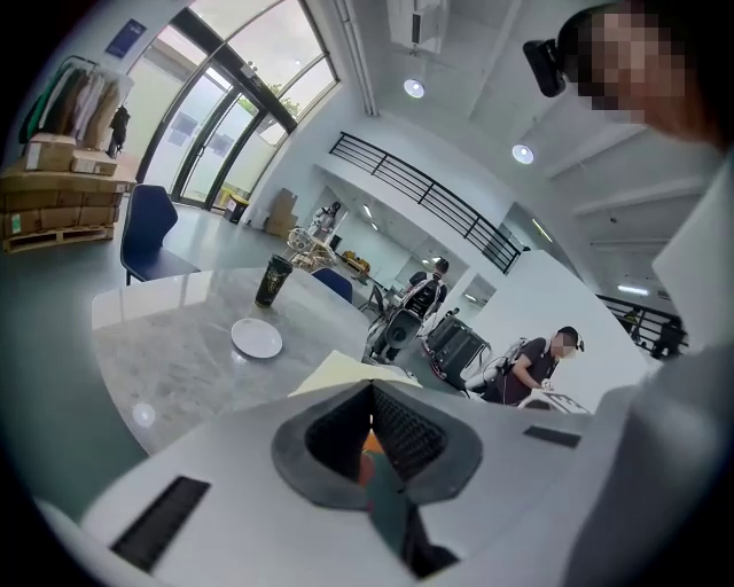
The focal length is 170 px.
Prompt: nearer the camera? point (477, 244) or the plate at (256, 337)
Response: The plate at (256, 337).

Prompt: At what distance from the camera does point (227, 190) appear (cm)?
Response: 282.4 centimetres.

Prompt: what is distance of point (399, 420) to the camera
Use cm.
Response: 7.6 centimetres.

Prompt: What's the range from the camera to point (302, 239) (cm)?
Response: 247.5 centimetres.

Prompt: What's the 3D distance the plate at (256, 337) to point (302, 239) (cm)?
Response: 235.3 centimetres.

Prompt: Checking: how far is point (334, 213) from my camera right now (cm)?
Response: 296.4 centimetres.

